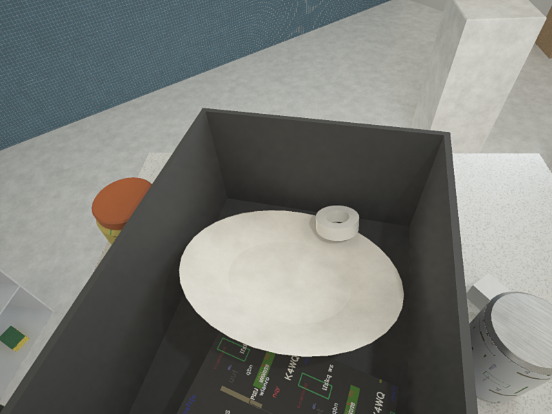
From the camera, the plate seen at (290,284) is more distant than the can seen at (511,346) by 0.3 feet.
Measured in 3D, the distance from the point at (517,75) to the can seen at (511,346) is 5.5 feet.
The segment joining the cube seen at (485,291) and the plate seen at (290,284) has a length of 0.8 feet.
